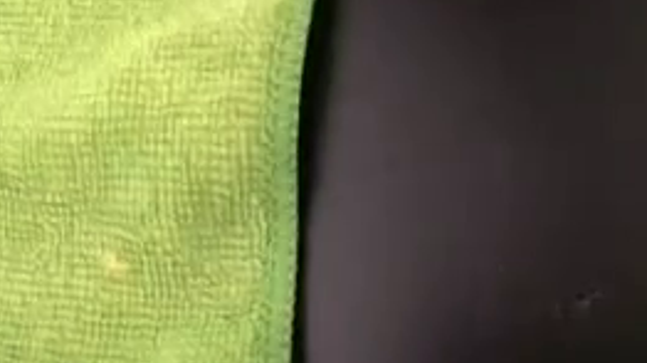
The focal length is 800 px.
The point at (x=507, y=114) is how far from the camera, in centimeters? Close to 14.2 centimeters.
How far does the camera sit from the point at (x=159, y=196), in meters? 0.132 meters, roughly.
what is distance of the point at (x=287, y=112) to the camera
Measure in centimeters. That's 13.6 centimeters.
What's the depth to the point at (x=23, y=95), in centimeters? That's 14.3 centimeters.
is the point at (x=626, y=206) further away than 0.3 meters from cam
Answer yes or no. no
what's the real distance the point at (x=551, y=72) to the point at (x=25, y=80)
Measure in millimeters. About 92 millimeters apart.
